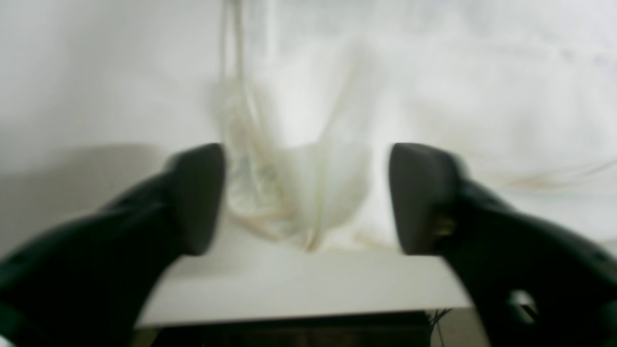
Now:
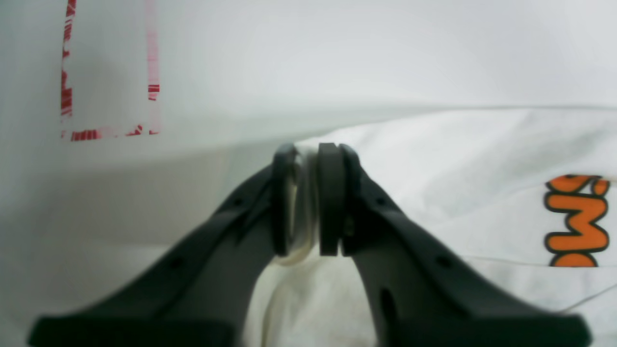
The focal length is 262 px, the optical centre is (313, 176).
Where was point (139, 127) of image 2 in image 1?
out of view
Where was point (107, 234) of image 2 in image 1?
out of view
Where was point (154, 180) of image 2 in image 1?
out of view
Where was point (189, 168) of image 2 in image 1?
out of view
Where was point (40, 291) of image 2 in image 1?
out of view
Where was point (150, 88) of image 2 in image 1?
out of view
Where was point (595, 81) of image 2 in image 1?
out of view
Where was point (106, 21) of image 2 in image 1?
out of view
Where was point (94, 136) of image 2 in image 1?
out of view
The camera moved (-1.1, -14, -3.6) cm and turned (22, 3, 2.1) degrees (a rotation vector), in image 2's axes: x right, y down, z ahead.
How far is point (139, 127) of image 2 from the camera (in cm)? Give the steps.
Same point in image 1: out of view, so can't triangulate
Estimated depth ≈ 22.1 cm
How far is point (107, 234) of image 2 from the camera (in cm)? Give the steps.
Same point in image 1: out of view, so can't triangulate
Estimated depth ≈ 20.9 cm
